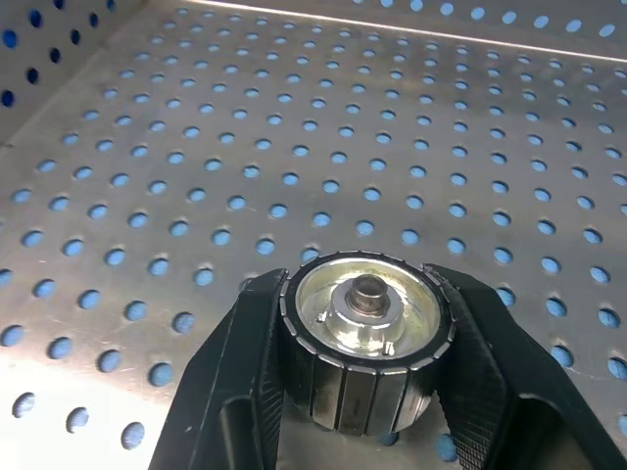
1. Pixel column 454, row 338 closer than 20 centimeters to the lens? Reply YES or NO.
YES
2. From the camera, how far is pixel column 474, row 203?
15.2 centimeters
3. Does the camera see pixel column 258, row 32 from a shorter distance than pixel column 553, row 209? Reply YES or NO.
NO
4. Relative to the camera, is pixel column 573, row 24 nearer than pixel column 85, row 422? Reply YES or NO.
NO
5. How far is pixel column 262, row 57 from where the picture was taken?
20.3 centimeters
6. Distance, pixel column 454, row 338 to pixel column 573, row 24?
21.3 centimeters
